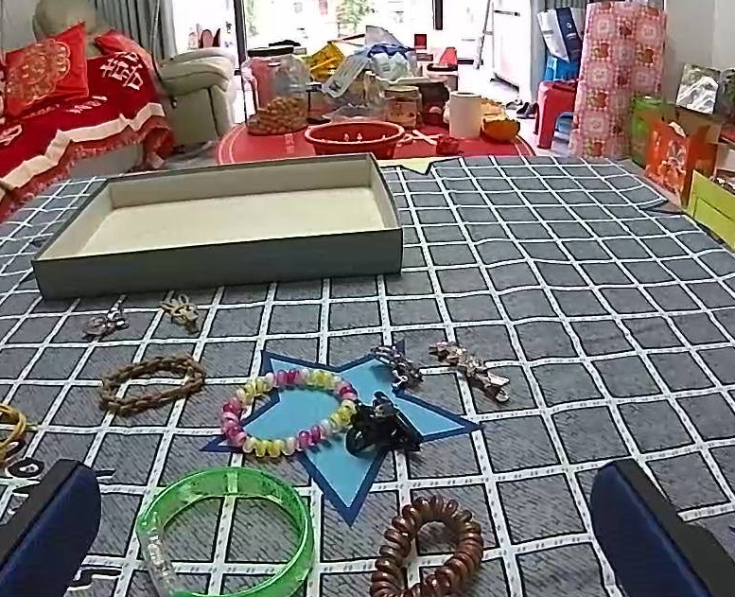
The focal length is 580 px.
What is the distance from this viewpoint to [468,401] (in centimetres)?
30.9

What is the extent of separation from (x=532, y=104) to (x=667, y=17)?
1277 mm

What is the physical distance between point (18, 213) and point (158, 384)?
0.436 m

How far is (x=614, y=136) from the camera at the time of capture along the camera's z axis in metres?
2.598

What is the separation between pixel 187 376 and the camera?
33.4 cm

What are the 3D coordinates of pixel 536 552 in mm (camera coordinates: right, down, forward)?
(70, 104, 217)

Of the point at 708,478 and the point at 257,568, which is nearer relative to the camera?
the point at 257,568

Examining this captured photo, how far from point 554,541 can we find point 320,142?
0.869 meters

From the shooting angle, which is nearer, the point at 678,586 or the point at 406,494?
the point at 678,586

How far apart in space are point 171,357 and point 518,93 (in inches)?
170.21

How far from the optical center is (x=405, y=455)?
274 millimetres

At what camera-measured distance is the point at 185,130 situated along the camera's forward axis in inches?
103.45

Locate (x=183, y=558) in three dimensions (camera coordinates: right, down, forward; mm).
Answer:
(-77, 110, 220)

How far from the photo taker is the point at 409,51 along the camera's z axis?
1.574 metres

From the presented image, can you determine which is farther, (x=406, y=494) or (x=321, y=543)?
(x=406, y=494)

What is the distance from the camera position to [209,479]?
0.252 meters

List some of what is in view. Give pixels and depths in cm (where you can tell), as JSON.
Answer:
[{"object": "grey tray", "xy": [218, 260], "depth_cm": 41.8}, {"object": "brown coil tie", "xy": [426, 553]}, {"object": "green bangle", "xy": [227, 544]}, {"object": "checked cloth", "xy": [596, 317], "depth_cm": 37.8}, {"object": "pastel bead bracelet", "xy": [288, 412]}]

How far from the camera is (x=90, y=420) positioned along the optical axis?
0.973 ft
